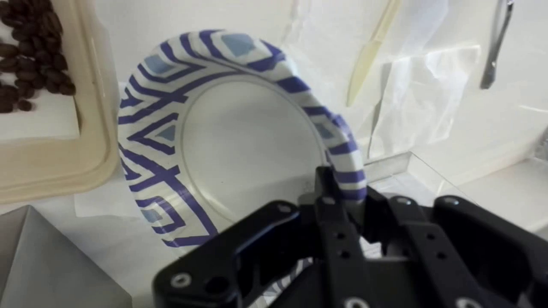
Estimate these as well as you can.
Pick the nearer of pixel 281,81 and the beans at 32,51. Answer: pixel 281,81
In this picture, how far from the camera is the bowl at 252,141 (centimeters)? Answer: 19.6
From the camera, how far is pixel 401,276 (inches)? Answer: 3.5
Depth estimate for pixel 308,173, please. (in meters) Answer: 0.184
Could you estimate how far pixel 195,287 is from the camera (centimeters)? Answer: 8.2
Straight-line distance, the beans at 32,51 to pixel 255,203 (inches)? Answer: 6.5
